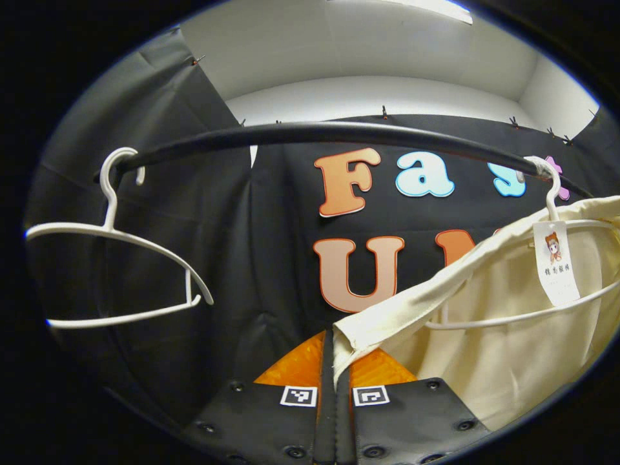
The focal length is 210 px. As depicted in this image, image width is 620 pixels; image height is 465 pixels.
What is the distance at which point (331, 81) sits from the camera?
1.324 m

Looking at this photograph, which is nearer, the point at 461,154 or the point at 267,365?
the point at 461,154

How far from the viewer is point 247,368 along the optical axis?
0.595m

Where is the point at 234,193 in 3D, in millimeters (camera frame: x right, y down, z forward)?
(-324, -188, 828)

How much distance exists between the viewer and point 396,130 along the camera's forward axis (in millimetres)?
122

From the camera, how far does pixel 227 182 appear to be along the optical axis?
0.790 m

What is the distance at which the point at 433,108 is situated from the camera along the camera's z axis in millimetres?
1060

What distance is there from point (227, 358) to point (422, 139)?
0.828 metres

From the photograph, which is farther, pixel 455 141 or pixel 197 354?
pixel 197 354

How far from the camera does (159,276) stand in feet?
1.387

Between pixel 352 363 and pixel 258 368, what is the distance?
0.777m

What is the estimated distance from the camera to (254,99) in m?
1.480

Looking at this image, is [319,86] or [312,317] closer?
[312,317]

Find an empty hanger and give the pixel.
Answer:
(115,258)

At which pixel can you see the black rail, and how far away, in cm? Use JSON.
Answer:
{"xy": [322, 134], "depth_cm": 12.8}

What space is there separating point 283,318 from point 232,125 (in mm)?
1010

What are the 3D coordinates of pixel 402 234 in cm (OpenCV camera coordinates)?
(31.2, 0.8, 64.8)

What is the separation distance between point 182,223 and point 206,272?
0.641 ft

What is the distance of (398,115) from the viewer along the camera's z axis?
779 mm
